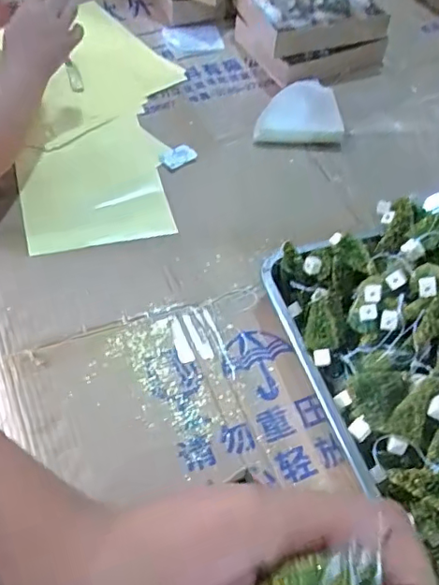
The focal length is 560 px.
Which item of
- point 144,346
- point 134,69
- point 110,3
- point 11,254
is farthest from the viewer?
point 110,3

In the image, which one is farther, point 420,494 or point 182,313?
point 182,313

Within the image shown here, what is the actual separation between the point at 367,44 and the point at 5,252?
26.22 inches

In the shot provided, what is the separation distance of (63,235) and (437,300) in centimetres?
45.0

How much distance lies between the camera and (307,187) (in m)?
0.799

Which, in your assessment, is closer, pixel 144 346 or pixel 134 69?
pixel 144 346

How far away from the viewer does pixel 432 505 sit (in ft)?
1.577

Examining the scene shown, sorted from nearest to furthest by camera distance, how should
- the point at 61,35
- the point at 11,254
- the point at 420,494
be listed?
the point at 420,494
the point at 11,254
the point at 61,35

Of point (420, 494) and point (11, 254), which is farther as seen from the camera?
point (11, 254)

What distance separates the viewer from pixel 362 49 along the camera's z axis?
3.138ft

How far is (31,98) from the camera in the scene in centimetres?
80.7

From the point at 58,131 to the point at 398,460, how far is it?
649 millimetres

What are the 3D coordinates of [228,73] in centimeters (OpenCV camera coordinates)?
(1.4, -35.0, 94.9)

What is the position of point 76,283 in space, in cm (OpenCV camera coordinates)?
(-17.7, -1.0, 68.8)

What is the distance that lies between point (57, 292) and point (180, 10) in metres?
0.597

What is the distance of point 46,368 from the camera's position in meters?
0.602

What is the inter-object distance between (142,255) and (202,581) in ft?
1.896

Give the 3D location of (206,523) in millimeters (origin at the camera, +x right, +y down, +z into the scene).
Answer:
(-4, 74, 169)

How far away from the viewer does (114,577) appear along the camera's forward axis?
16.5 centimetres

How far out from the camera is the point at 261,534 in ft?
0.547

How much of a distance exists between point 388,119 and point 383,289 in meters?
0.399

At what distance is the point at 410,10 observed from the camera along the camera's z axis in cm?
109.4

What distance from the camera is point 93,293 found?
68.2 cm
